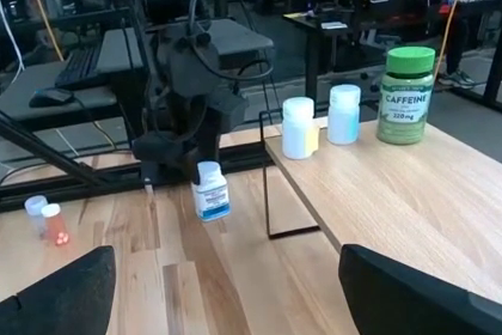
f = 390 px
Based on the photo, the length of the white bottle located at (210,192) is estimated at 9cm.
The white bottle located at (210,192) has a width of 5cm.
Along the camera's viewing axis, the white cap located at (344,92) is 41cm out.
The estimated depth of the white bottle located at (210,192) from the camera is 56cm.
